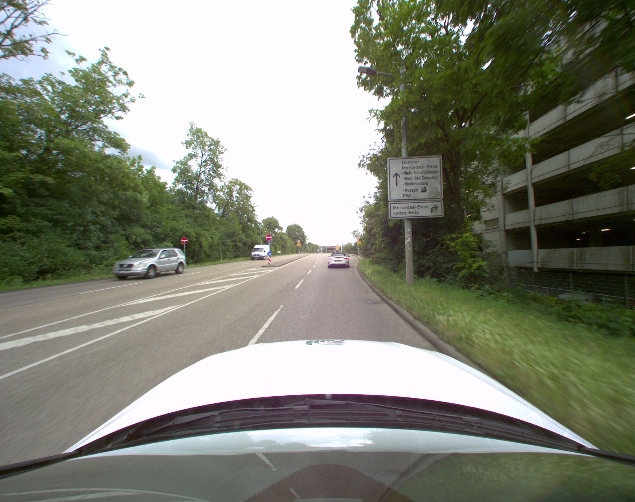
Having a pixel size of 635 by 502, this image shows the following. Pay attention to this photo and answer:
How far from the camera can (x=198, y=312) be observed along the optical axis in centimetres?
591

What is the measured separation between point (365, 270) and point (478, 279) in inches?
227

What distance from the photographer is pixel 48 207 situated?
41.0ft

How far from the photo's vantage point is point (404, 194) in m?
8.65

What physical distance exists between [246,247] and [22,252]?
33.3 metres

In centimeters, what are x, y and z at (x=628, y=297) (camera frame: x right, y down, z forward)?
(1462, 224, 1134)

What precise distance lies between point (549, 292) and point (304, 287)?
1676 centimetres

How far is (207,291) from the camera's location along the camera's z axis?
28.9ft

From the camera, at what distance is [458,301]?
6.18 metres

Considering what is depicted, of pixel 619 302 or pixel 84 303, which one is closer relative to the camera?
pixel 84 303

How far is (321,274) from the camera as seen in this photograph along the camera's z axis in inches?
552

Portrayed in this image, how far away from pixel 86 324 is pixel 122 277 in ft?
33.8

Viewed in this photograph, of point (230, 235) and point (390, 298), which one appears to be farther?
point (230, 235)

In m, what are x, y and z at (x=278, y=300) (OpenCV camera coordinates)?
(-1.30, 1.52, 7.14)

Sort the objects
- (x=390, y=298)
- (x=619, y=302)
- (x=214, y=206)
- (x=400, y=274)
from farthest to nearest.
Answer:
(x=214, y=206), (x=619, y=302), (x=400, y=274), (x=390, y=298)

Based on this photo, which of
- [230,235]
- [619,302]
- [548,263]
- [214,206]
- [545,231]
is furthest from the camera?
[214,206]

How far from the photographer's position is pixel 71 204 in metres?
14.1

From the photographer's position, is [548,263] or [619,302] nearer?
[619,302]

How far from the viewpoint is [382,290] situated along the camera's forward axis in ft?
25.8

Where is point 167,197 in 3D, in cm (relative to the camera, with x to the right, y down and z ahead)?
(-1764, -587, 2719)

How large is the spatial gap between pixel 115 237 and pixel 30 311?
510 inches

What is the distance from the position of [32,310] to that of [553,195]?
96.8ft

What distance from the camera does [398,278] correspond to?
32.0 feet
